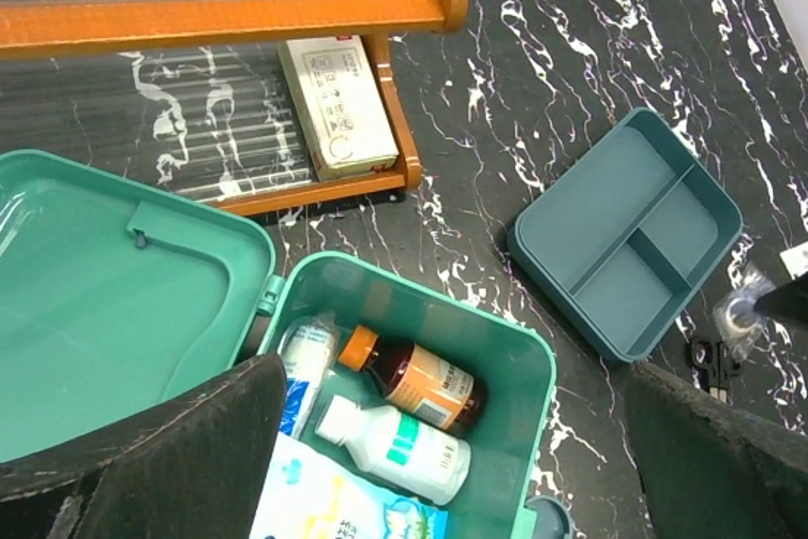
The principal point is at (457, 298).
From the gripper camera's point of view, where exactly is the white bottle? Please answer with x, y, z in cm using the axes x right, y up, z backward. (-4.2, -9.2, -36.2)
